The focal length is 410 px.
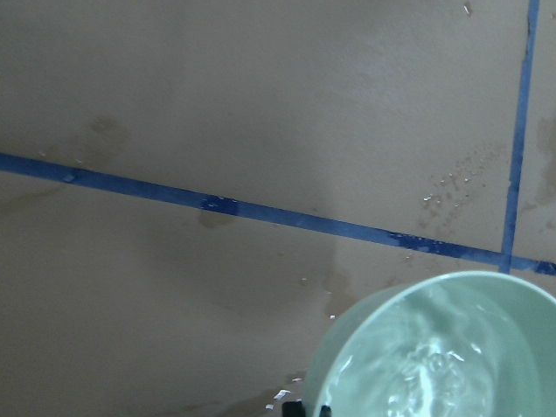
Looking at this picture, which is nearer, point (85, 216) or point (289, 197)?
point (85, 216)

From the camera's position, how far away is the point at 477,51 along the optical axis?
0.327 meters

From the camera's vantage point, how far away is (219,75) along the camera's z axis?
27.6 cm

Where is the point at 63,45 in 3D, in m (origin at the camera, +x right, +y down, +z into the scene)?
(-0.134, -0.102, 0.254)

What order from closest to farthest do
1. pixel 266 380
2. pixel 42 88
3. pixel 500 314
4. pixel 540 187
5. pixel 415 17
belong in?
pixel 500 314 < pixel 42 88 < pixel 266 380 < pixel 415 17 < pixel 540 187

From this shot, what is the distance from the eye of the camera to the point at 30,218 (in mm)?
245

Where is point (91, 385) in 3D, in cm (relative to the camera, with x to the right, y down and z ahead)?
(-11.5, 10.9, 25.0)

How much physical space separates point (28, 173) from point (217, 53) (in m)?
0.142

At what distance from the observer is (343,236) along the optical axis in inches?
11.51

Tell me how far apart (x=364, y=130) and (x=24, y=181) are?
228 millimetres

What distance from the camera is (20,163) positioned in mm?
245

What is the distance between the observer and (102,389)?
0.824ft

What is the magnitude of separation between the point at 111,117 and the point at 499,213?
0.297 metres

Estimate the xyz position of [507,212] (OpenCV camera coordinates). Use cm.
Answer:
(18.5, 0.4, 32.7)

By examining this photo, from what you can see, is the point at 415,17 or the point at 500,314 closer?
the point at 500,314

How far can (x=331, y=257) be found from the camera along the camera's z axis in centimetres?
29.0

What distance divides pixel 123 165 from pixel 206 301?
103 mm

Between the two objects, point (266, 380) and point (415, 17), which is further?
point (415, 17)

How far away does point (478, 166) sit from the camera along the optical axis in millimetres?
322

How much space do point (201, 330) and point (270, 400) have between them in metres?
0.069

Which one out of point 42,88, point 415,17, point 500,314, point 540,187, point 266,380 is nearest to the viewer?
point 500,314

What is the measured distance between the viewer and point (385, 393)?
202 millimetres

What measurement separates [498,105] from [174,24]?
10.13 inches
